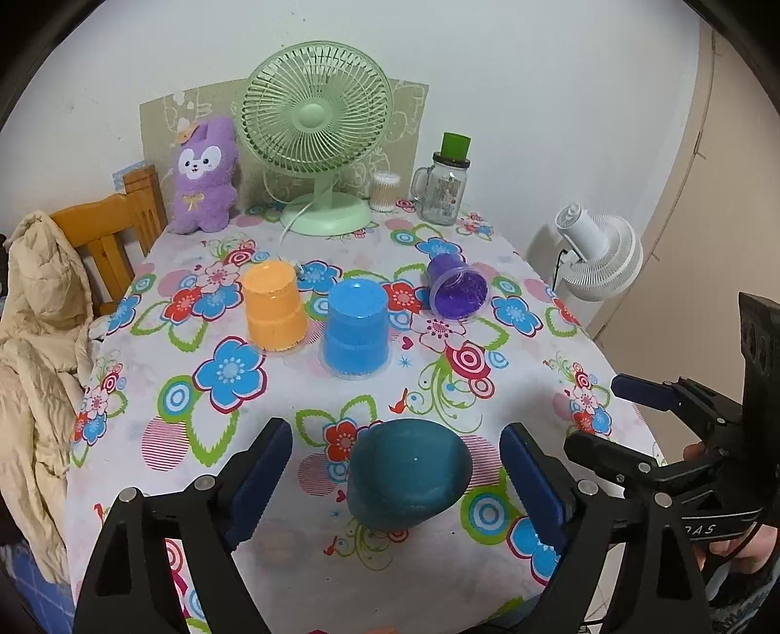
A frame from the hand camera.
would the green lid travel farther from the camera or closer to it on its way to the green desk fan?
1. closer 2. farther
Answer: 1.
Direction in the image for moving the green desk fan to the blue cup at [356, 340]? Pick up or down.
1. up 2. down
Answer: 2.
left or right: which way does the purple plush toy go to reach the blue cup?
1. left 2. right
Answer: 2.
